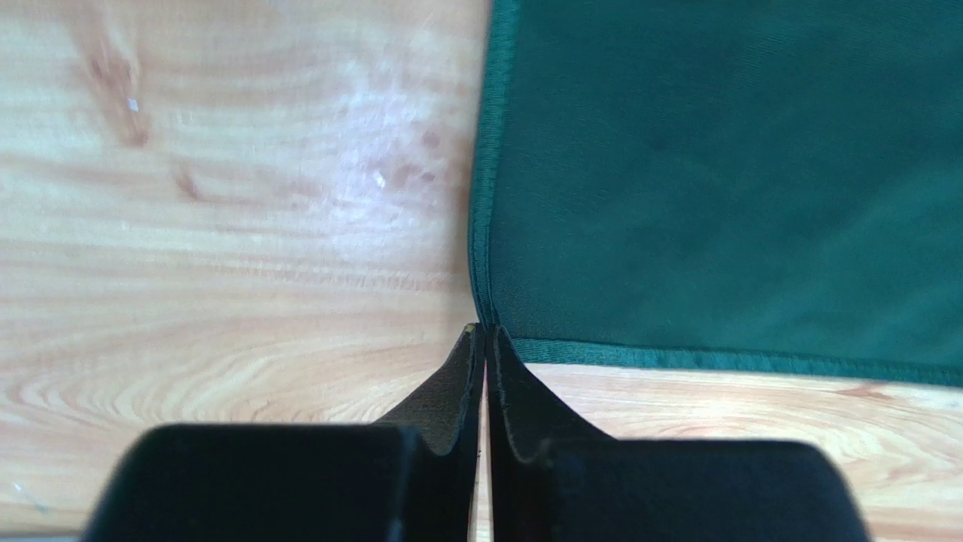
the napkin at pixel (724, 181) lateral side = Right.
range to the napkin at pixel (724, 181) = 0.16 metres.
